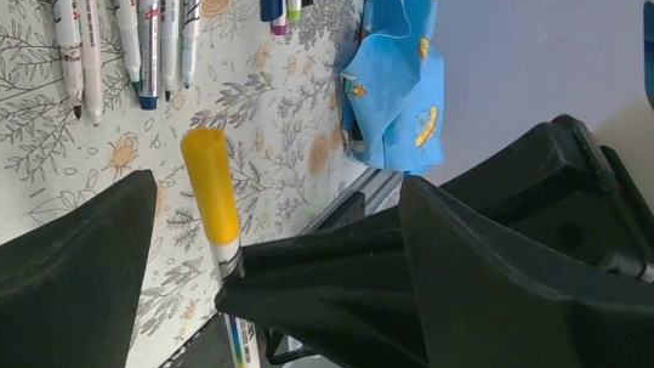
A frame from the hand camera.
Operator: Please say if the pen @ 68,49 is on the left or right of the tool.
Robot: left
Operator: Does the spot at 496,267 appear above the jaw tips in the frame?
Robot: no
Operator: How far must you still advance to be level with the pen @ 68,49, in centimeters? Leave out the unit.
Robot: 9.1
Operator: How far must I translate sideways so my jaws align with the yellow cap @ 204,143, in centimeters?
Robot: left: 2.0
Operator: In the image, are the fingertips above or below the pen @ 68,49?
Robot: below
